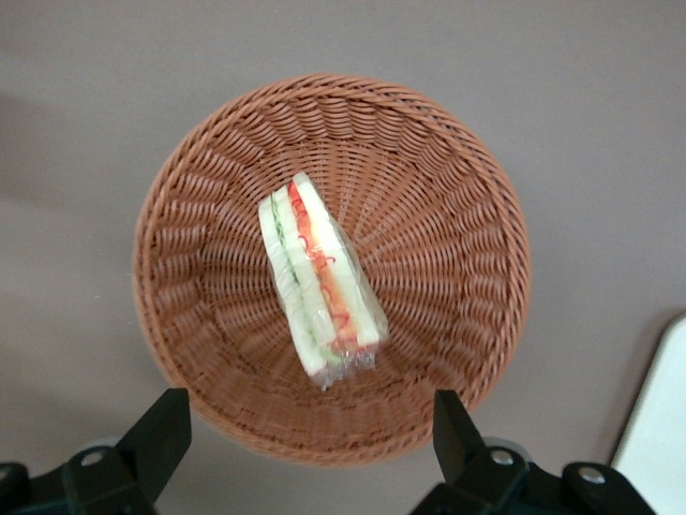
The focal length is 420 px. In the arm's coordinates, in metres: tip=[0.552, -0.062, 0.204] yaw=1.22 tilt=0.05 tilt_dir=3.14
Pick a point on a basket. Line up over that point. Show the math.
Basket: at (422, 201)
Going straight down, the gripper lands at: (326, 339)
Offset right in the image: about 0.073 m
Offset up in the image: about 0.080 m
Image right, in the arm's axes = (cos(yaw), sin(yaw)) = (cos(1.22), sin(1.22)) = (0.344, 0.939)
Image up, in the arm's axes = (-sin(yaw), cos(yaw)) = (-0.939, 0.344)
Move = offset right * image right + offset up * image up = 0.073 * (0.344, 0.939) + 0.080 * (-0.939, 0.344) = (-0.050, 0.096) m
New position = tip + move = (0.552, -0.062) + (-0.050, 0.096) = (0.502, 0.034) m
Length of the move = sqrt((-0.050)^2 + 0.096^2) = 0.108 m
Lined up before moving (within 0.02 m)? 0.108 >= 0.02, so no
